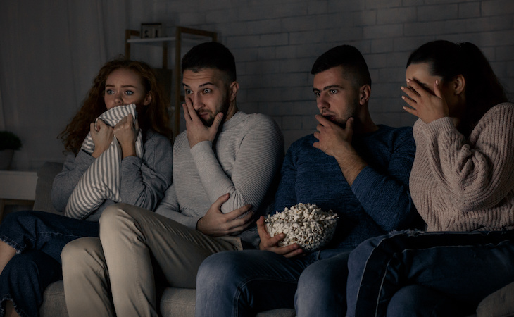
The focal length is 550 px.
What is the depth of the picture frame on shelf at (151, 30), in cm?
436.3
